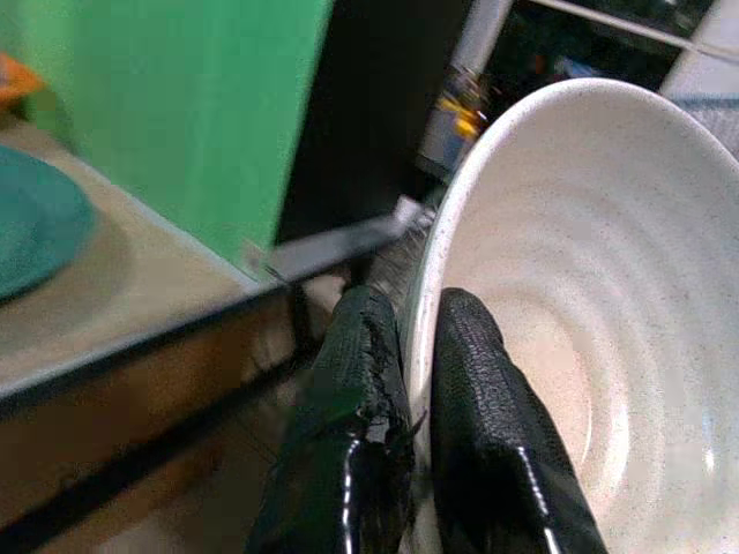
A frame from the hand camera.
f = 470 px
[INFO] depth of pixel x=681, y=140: 0.13 m
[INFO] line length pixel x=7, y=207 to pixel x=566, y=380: 0.34 m
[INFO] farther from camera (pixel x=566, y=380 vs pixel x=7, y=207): pixel x=7, y=207
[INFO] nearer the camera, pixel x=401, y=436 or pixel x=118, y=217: pixel x=401, y=436
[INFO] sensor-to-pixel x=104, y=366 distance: 0.25 m
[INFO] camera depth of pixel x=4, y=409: 0.21 m
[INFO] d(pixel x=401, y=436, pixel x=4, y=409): 0.23 m
